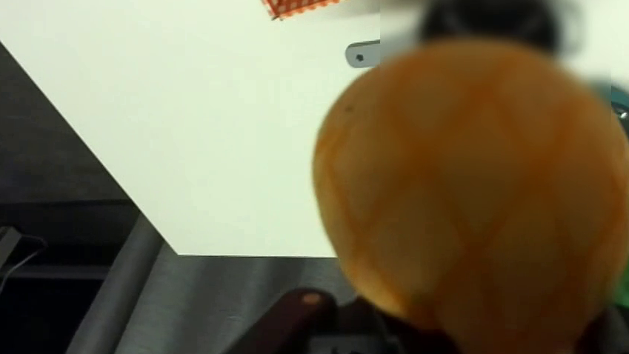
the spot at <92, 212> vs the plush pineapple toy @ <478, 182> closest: The plush pineapple toy @ <478, 182>
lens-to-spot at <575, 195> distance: 9.6 cm
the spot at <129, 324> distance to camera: 123.1 cm
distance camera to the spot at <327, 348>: 10.7 cm
